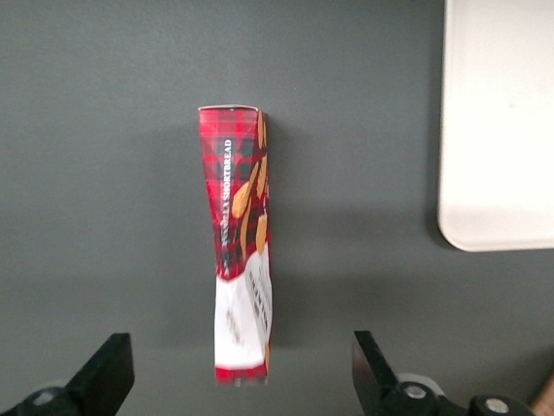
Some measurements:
1. Pixel (127,224) or pixel (88,406), which one's closer?
pixel (88,406)
2. From this vantage point, how far off is pixel (310,142)? A rough figure will do. Write numbers in words.
thirty-six centimetres
3. Please determine how far apart pixel (59,381) and pixel (370,314) are. A rough figure will do. Write numbers in words.
thirty-four centimetres
4. Give me the range from the camera to pixel (288,351). A rough figure will do. Write numbers in words.
thirty-nine centimetres
5. What's the depth to pixel (381,160)? A rough figure will do. Write numbers in words.
thirty-six centimetres
